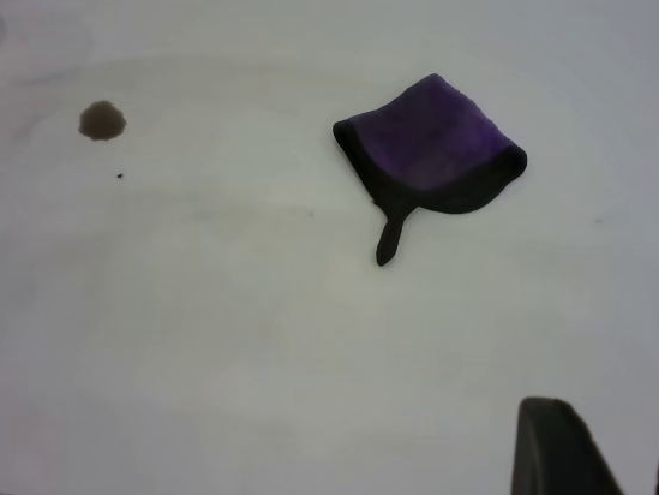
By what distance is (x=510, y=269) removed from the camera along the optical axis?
0.54 m

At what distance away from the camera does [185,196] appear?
1.839 ft

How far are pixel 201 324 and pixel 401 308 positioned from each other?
0.14 m

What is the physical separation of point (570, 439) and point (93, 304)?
450 mm

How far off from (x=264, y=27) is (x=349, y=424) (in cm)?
37.0

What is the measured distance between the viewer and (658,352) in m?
0.51

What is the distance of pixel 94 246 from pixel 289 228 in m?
0.14

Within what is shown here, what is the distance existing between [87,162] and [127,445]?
9.03 inches

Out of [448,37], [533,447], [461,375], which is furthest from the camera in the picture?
[448,37]

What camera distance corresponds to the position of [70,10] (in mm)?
658

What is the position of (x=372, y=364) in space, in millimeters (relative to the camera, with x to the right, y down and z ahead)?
(29, 80, 495)

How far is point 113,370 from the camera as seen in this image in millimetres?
487

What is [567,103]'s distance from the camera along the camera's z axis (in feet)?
2.05

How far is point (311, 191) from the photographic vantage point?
56.7 cm

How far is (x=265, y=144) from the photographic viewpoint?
0.59 metres

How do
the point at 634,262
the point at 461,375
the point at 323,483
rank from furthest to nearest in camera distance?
the point at 634,262, the point at 461,375, the point at 323,483

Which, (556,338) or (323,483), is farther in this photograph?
(556,338)

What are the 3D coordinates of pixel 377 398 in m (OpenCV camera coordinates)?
(0.032, 0.100, 0.483)

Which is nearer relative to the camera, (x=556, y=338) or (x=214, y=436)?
(x=214, y=436)

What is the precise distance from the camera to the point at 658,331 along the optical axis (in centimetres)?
51.7

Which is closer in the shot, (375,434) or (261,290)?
(375,434)

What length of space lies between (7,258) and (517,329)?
366 millimetres

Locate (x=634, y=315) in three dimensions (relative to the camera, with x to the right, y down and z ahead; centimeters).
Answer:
(21.7, 4.8, 52.3)
